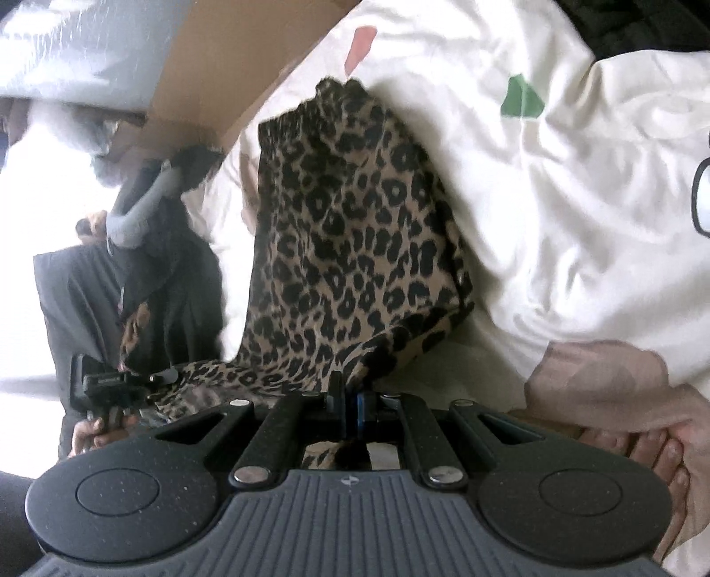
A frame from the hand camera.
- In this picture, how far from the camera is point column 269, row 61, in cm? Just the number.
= 43.8
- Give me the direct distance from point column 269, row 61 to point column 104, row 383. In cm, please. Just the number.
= 53.3
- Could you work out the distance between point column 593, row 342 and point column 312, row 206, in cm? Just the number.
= 27.7
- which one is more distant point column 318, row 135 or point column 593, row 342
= point column 318, row 135
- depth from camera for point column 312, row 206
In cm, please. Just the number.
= 32.5
